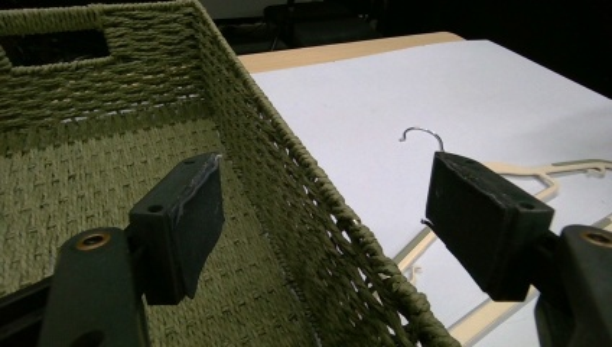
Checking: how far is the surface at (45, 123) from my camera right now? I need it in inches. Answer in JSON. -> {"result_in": 12.5}
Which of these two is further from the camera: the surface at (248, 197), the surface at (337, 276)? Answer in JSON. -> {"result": "surface at (248, 197)"}
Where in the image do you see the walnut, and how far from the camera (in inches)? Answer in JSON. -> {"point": null, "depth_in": null}
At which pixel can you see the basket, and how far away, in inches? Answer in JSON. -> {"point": [108, 166], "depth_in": 11.6}
